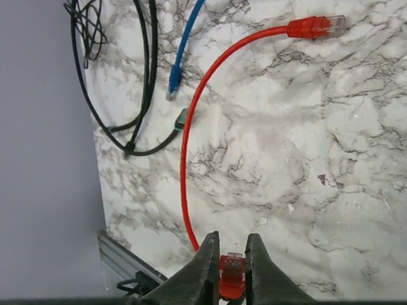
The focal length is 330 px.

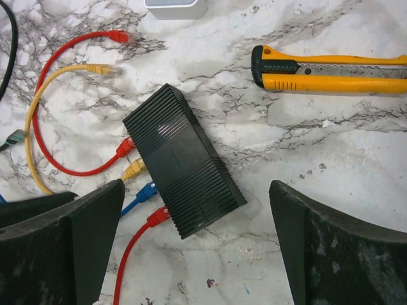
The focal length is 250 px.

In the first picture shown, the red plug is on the right.
